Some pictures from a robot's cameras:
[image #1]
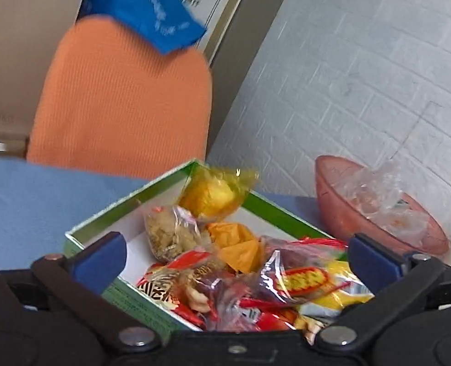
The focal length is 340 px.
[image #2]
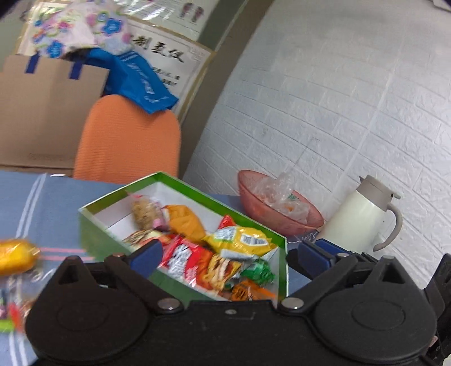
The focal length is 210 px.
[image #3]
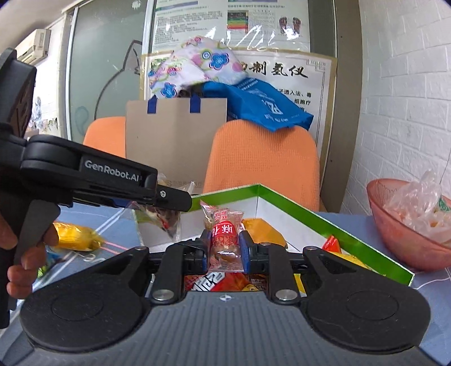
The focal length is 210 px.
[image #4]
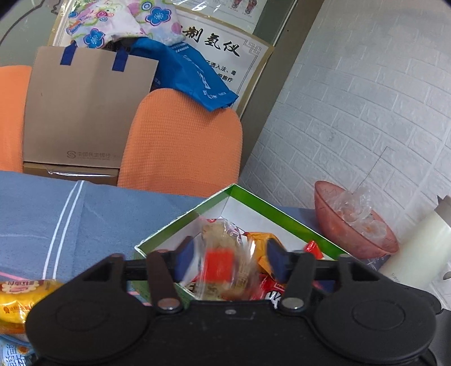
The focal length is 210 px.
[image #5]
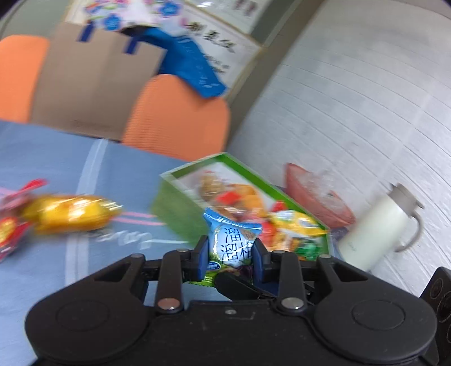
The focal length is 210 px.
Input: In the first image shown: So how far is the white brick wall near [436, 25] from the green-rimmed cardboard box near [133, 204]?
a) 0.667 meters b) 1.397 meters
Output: a) 0.667 meters
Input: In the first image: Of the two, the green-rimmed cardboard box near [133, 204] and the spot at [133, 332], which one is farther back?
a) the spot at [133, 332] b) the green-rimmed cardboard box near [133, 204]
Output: b) the green-rimmed cardboard box near [133, 204]
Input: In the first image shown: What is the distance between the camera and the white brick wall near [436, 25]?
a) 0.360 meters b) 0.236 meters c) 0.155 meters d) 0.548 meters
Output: d) 0.548 meters
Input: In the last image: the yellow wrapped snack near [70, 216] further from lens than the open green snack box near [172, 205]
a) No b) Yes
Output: a) No
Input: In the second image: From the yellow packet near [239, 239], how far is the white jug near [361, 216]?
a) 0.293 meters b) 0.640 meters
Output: a) 0.293 meters
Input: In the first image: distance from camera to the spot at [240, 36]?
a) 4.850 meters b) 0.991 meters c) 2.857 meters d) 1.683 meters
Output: b) 0.991 meters
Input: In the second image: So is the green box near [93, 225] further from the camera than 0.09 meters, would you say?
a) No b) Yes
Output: b) Yes
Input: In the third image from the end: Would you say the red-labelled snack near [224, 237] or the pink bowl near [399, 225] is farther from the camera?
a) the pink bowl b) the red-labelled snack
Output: a) the pink bowl
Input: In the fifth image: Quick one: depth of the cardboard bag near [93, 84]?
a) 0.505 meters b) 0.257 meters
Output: a) 0.505 meters
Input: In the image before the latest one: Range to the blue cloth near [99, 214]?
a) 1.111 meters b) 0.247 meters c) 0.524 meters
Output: b) 0.247 meters
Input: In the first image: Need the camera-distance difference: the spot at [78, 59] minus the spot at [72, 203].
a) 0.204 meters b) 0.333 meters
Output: a) 0.204 meters
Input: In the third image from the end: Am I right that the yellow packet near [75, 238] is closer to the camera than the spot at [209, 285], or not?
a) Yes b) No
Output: b) No
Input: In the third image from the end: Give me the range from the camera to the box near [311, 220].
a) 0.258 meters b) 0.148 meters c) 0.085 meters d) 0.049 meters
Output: a) 0.258 meters
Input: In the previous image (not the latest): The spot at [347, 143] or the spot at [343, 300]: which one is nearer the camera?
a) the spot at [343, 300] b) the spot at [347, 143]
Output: a) the spot at [343, 300]
